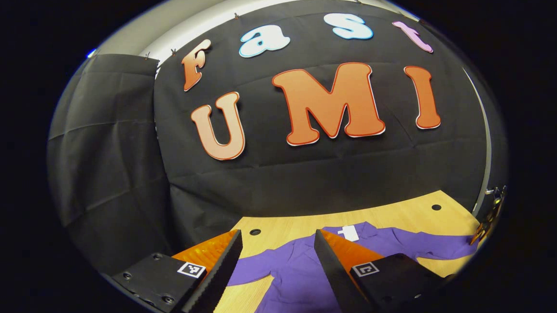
Q: Could you tell me how far apart the surface at (294, 150) and the surface at (387, 174) really are, in centimetres?
A: About 41.6 centimetres
Q: I'm trying to tell which is farther from the camera, the surface at (181, 177) or the surface at (387, 174).
A: The surface at (181, 177)
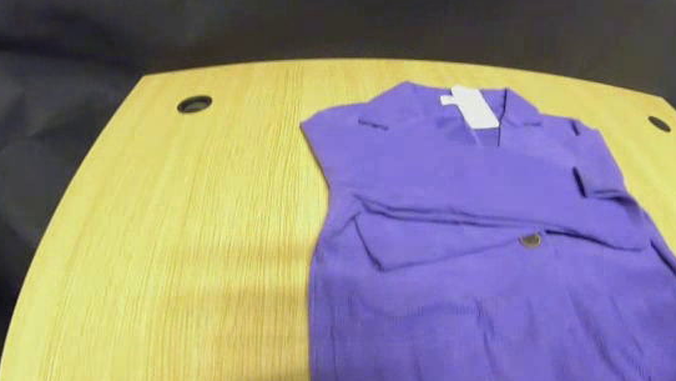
Q: Could you tell me how far apart the surface at (469, 191) and the surface at (644, 155) really are, in centimetres?
A: About 39.1 centimetres
Q: I'm trying to tell which is farther from the camera, the surface at (600, 121) or the surface at (349, 232).
A: The surface at (600, 121)
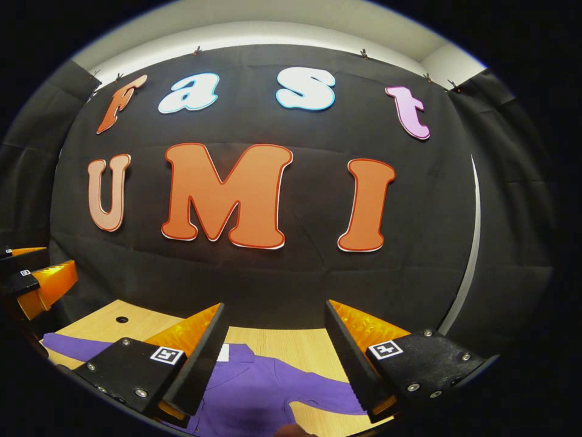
Q: Could you tell me how far apart the surface at (219, 226) and the surface at (157, 110) really are, in centimetres?
A: About 47.2 centimetres
Q: I'm trying to tell which is farther from the camera, the surface at (258, 332) or the surface at (316, 196).
A: The surface at (258, 332)
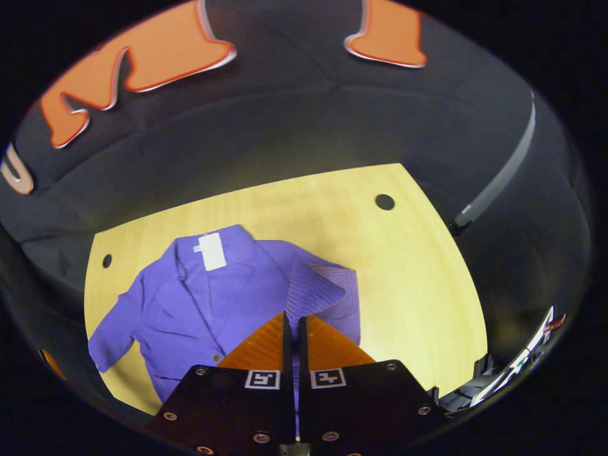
Q: Could you tell me how far apart the surface at (244, 181) and the surface at (286, 333) really are, in centimetres?
A: About 44.7 centimetres
Q: I'm trying to tell which is farther from the camera, the surface at (236, 183) or the surface at (246, 151).
A: The surface at (236, 183)
